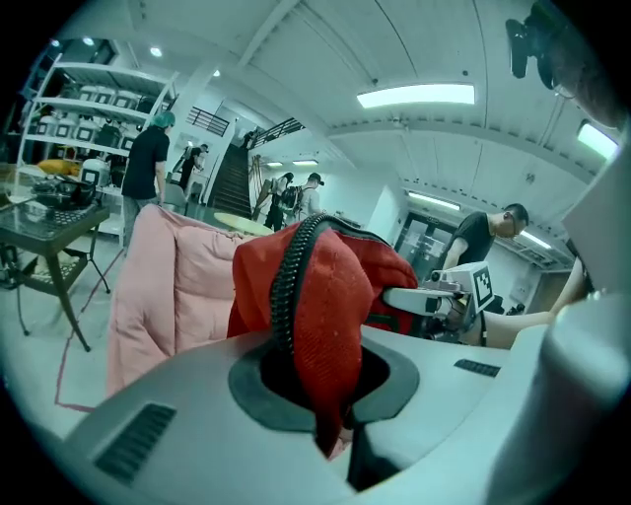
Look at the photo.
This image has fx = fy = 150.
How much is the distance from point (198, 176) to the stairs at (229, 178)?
It comes to 0.94m.
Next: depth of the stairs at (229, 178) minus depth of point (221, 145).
My estimate is 0.66m.
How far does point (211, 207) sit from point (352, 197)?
3.73m or so.
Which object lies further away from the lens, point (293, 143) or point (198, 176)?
point (293, 143)
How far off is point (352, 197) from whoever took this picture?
The camera is 3.55m from point (352, 197).
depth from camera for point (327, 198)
Close to 3.95m.
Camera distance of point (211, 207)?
The depth is 3.46m.
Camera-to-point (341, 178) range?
Point (341, 178) sits about 3.74m away.
